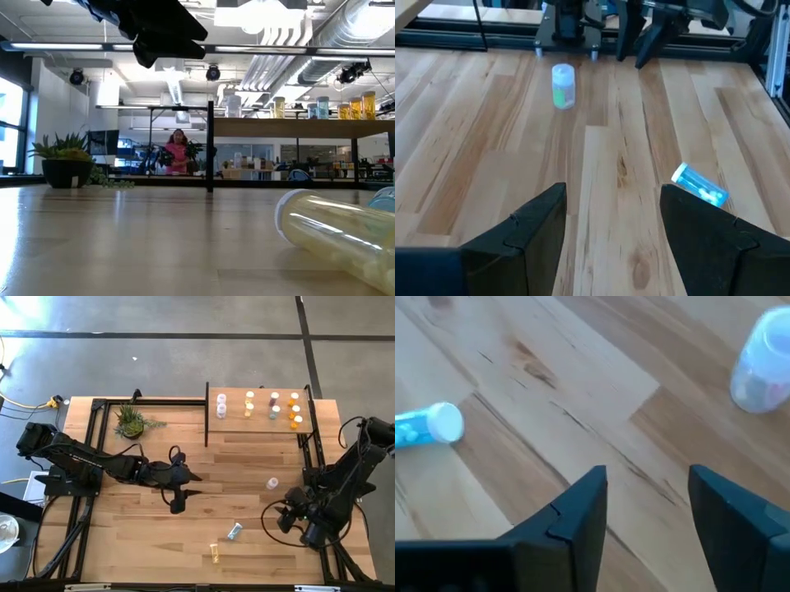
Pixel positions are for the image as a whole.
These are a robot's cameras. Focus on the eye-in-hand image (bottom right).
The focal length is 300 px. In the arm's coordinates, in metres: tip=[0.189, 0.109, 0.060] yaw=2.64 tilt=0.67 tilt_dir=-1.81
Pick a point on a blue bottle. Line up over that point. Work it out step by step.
Blue bottle: pixel (411, 428)
Where the gripper would land: (667, 491)
Error right in the picture ≈ -0.170 m
Error up in the picture ≈ 0.041 m
Picture right, in the arm's axes = (cos(yaw), sin(yaw)) = (cos(2.64), sin(2.64)) = (-0.877, 0.481)
Picture up, in the arm's axes = (-sin(yaw), cos(yaw)) = (-0.481, -0.877)
Move = error right × picture right + error up × picture up = -0.170 × (-0.877, 0.481) + 0.041 × (-0.481, -0.877) = (0.129, -0.118) m
New position = tip + move = (0.189, 0.109) + (0.129, -0.118) = (0.318, -0.009) m
Distance to move = √(0.129² + (-0.118)²) = 0.175 m
Lined up before the move (within 0.02 m)? 0.175 ≥ 0.02, so no
